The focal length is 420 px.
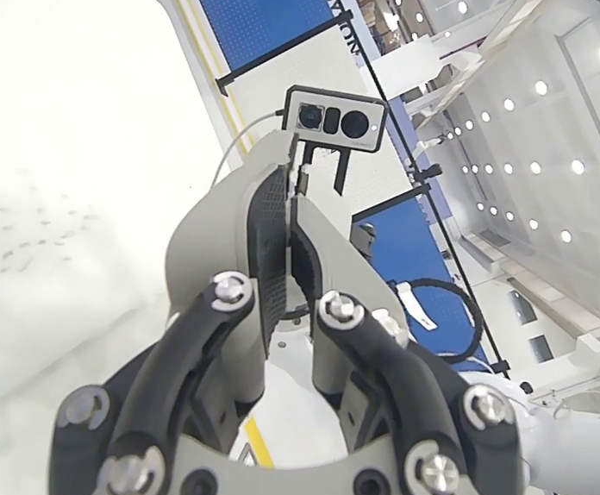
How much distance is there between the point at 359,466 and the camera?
67mm

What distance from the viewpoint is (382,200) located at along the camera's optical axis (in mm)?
3135

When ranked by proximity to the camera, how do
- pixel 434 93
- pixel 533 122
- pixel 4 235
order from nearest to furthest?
pixel 4 235
pixel 533 122
pixel 434 93

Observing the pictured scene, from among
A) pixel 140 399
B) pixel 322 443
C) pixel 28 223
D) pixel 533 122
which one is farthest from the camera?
pixel 533 122

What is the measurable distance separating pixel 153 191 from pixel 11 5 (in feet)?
0.692

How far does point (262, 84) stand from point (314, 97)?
3028 mm

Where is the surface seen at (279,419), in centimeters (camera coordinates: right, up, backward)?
(-9.9, -83.6, -209.0)

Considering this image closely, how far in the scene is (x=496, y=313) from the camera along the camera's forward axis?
6741 millimetres

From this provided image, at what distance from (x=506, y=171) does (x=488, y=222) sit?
0.908m

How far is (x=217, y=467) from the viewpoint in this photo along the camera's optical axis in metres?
0.066

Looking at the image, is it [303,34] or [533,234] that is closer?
[303,34]

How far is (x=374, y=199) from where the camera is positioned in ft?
10.310

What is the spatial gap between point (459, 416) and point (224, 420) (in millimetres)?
50

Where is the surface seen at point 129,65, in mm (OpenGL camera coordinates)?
(-211, 225, -484)

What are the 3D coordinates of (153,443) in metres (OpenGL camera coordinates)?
(-0.023, -0.031, -0.067)

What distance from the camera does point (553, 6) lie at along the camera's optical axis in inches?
175.20

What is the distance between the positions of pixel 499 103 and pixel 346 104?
696.2cm

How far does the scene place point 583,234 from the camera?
5761mm

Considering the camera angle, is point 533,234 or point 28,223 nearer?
point 28,223

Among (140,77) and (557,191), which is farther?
(557,191)

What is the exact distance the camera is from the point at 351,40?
2.894 m

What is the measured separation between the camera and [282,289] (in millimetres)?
126

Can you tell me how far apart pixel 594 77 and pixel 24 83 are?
5.725 m
